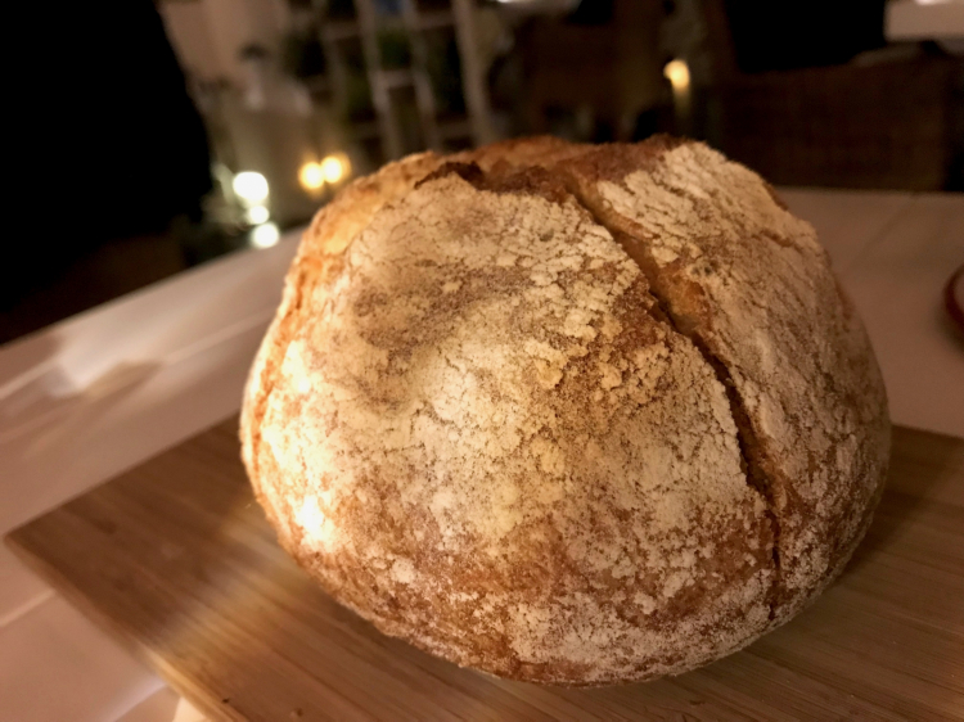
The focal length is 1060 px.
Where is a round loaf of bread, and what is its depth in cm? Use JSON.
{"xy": [566, 410], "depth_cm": 31.7}
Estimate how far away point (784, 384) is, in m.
0.331
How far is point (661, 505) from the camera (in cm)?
31.5
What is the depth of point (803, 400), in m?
0.333
